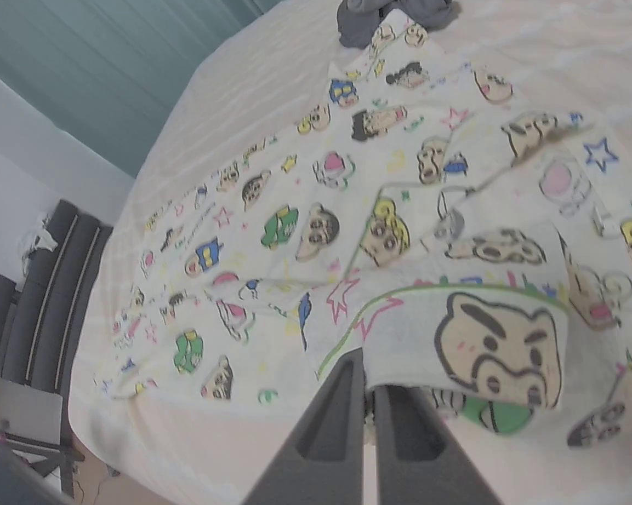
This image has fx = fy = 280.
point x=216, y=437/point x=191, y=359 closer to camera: point x=216, y=437
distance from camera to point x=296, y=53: 482 mm
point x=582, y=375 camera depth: 88 mm
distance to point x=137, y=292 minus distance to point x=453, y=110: 213 mm
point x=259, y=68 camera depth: 565 mm
